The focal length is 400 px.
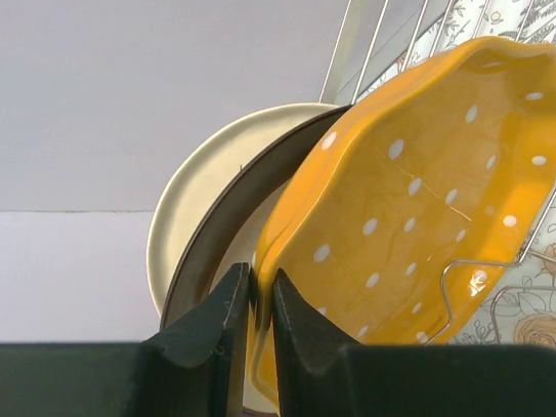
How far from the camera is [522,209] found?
0.755ft

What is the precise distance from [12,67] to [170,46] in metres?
0.107

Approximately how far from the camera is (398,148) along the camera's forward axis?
0.560 ft

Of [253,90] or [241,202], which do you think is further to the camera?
[253,90]

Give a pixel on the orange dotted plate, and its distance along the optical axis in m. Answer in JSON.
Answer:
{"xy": [424, 180], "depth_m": 0.194}

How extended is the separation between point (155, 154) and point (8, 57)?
0.516ft

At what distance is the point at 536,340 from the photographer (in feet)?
0.886

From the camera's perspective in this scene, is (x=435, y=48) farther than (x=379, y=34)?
No

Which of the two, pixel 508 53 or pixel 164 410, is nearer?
pixel 164 410

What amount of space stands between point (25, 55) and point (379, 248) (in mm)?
257

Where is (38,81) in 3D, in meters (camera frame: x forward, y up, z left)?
(0.280, 0.090, 0.171)

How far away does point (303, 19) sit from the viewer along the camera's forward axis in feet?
1.063

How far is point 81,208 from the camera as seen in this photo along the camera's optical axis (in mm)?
427

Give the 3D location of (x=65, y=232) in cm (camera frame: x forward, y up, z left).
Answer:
(40.7, -2.4, 22.2)

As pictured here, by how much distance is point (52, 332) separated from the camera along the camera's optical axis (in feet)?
1.138

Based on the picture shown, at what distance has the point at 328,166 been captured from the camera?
13.9cm

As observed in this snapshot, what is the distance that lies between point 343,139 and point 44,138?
28.8 centimetres

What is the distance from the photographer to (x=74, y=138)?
0.340m
